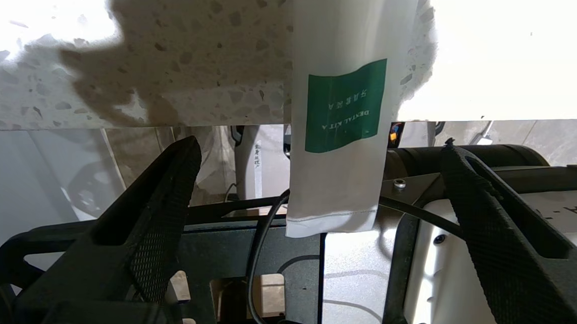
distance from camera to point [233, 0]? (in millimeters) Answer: The depth is 95 mm.
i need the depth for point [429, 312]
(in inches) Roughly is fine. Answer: Point [429, 312] sits about 11 in away.
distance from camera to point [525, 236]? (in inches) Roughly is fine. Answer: 4 in.
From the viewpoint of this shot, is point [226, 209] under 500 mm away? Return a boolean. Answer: true
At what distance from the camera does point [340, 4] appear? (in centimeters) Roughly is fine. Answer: The camera is 9 cm from point [340, 4].
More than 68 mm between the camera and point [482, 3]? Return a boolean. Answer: true
